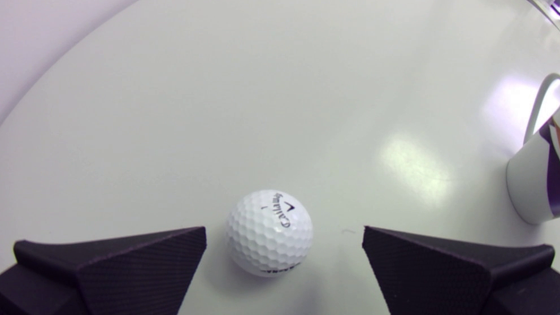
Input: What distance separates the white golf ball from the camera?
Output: 106 mm
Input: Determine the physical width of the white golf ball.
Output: 40 mm
